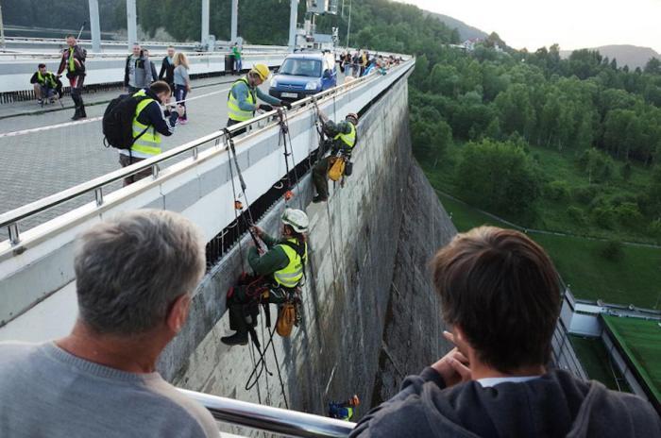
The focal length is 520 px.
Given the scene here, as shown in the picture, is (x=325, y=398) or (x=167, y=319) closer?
(x=167, y=319)

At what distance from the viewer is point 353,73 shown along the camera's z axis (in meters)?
32.7

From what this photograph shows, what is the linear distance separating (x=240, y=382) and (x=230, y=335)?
28.1 inches

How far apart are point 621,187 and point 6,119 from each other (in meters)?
75.9

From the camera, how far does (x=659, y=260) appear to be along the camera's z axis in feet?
166

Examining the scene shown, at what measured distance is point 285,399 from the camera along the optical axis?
23.9 ft

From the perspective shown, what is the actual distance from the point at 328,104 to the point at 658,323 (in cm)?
3268

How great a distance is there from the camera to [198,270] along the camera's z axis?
1.58 meters

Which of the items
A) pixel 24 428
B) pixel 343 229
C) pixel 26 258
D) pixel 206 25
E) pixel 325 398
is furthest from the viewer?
pixel 206 25

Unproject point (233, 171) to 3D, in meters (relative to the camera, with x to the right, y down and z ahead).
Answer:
(-1.15, -0.57, 6.15)

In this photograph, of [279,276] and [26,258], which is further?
[279,276]

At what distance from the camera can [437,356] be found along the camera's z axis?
18.0 metres

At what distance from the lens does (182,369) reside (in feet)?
15.5

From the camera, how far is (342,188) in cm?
1249

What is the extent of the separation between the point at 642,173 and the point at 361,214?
78920 mm

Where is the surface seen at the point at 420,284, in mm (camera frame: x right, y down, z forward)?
(3613, 2630, 20750)

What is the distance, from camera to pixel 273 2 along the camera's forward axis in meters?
79.6

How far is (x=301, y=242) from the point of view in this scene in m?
5.74

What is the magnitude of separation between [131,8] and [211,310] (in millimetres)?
14740

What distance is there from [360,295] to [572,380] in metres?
12.0

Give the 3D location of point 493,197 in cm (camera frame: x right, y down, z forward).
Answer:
(1740, -227, 5531)

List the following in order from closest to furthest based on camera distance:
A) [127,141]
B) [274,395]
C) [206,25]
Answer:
[127,141]
[274,395]
[206,25]

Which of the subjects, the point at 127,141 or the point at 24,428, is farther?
the point at 127,141
